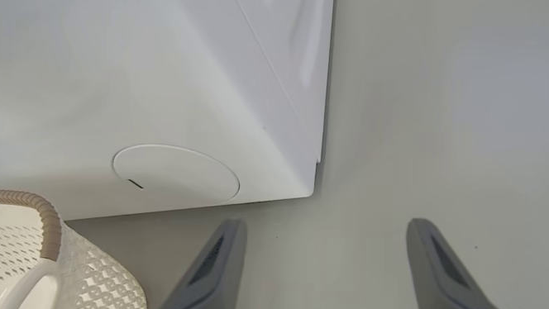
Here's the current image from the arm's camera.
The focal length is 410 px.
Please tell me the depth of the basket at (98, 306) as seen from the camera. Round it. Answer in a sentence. The basket at (98, 306) lies at roughly 32 centimeters from the camera.
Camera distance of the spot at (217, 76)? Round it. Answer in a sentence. The camera is separated from the spot at (217, 76) by 24 centimeters.
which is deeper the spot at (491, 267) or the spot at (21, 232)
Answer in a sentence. In terms of distance to the camera, between the spot at (491, 267) and the spot at (21, 232) the larger belongs to the spot at (21, 232).
